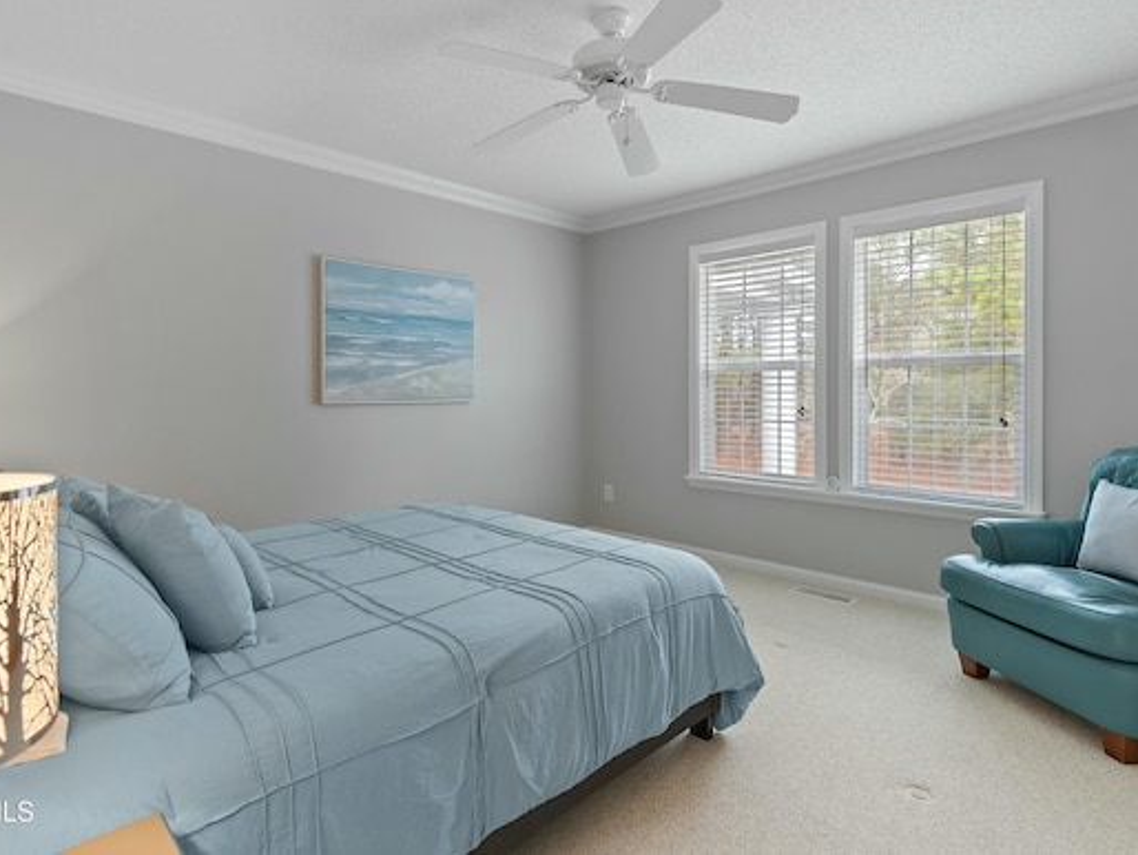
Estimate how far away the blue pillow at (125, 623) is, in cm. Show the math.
Edge pixels: (82, 515), (82, 707)
True span ~ 36.5 cm
Apparent span = 707 - 515 = 192 px
Focal length ~ 660 px
Depth = focal length * true span / apparent span = 660 * 36.5 / 192 = 125.5 cm
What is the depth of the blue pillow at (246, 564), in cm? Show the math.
Edge pixels: (230, 525), (267, 609)
True span ~ 25.6 cm
Apparent span = sqrt((267 - 230)**2 + (609 - 525)**2) = 92 px
Depth = focal length * true span / apparent span = 660 * 25.6 / 92 = 183.7 cm
